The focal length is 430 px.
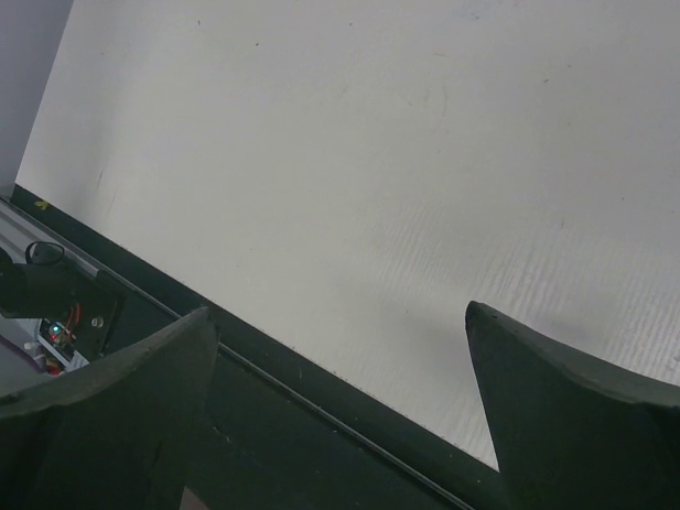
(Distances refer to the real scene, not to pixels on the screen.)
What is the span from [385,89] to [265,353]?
247 mm

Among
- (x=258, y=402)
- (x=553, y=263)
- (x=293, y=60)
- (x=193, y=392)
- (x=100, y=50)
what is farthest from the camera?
(x=100, y=50)

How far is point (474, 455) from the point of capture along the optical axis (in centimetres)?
28.2

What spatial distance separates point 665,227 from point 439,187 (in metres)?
0.141

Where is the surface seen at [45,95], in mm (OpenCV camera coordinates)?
(-437, -237, 641)

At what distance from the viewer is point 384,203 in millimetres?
340

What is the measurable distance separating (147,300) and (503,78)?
1.322 ft

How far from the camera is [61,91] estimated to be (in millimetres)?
621

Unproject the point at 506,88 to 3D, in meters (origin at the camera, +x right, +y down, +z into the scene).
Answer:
(0.119, -0.118, 0.304)

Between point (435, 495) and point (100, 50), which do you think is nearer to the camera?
point (435, 495)

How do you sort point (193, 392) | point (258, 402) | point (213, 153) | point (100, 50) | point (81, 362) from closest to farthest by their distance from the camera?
point (193, 392) < point (258, 402) < point (213, 153) < point (81, 362) < point (100, 50)

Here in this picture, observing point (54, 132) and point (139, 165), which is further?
point (54, 132)

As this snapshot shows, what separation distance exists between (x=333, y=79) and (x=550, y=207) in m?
0.215

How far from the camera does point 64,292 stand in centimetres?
50.2

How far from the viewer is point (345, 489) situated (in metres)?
0.319

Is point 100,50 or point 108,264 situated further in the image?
point 100,50

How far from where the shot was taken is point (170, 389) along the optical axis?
108mm

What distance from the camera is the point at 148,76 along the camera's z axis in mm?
519

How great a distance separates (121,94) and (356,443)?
49.9 cm

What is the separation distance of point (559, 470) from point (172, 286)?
0.427 meters

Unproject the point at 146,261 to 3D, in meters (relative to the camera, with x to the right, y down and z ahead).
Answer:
(-0.215, 0.007, 0.478)

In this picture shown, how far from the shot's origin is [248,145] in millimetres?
421

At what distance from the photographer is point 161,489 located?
4.02 inches
